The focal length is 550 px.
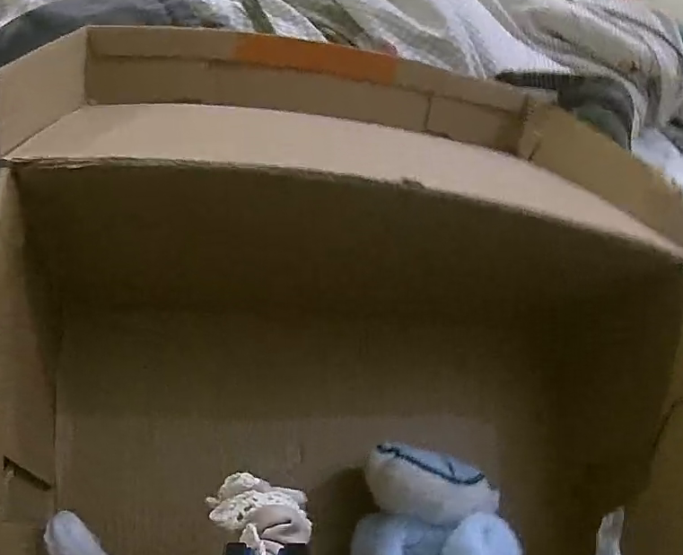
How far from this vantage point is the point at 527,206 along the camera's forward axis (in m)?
0.195

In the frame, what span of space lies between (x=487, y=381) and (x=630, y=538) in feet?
0.373

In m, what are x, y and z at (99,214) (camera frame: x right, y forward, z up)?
(-0.076, 0.166, 0.023)

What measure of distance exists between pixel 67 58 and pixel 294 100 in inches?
5.42

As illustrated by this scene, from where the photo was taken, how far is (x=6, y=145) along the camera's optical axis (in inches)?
5.62

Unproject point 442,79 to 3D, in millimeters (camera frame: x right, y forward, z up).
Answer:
(68, 348, 133)

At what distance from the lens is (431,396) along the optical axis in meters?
0.264

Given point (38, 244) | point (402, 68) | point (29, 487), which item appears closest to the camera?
point (29, 487)

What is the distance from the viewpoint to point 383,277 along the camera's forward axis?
0.234 metres

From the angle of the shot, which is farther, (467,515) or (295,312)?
(295,312)

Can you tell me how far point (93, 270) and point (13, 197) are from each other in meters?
0.061

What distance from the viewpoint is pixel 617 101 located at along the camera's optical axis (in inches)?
12.37

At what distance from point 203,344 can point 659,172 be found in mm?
249

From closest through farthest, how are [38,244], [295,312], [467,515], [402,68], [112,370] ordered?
[38,244], [467,515], [112,370], [295,312], [402,68]

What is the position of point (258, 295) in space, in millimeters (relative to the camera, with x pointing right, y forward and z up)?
(-36, 238, -8)

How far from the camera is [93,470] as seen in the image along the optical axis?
0.647 ft

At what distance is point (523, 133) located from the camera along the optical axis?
370mm

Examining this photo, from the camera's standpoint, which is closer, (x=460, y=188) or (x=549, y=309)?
(x=460, y=188)

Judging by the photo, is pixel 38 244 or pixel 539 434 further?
pixel 539 434

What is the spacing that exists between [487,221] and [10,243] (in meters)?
0.158

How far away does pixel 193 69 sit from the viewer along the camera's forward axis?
0.303 metres

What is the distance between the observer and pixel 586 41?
0.757m

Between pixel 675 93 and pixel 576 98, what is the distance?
0.637 m
